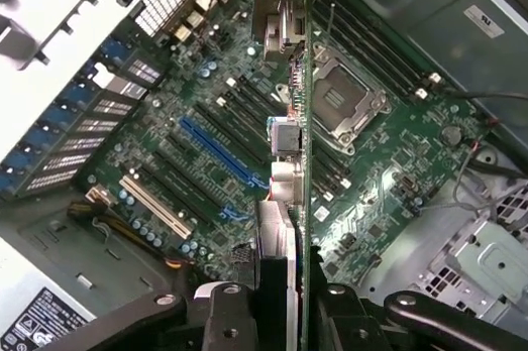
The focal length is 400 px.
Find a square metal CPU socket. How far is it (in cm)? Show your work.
Pixel: (345, 103)
Opposite edges: (319, 125), (359, 77)
Span in pixels = √((359 - 319)² + (125 - 77)²) = 62 px
Physical span ≈ 6.2 cm
Distance from the camera = focal length · physical span / span in pixels = 400 · 6.2 / 62 = 40.0 cm
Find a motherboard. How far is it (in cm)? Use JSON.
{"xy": [184, 166], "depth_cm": 39.6}
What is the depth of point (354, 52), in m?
0.392
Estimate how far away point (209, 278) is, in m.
0.394
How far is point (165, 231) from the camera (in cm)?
39.7
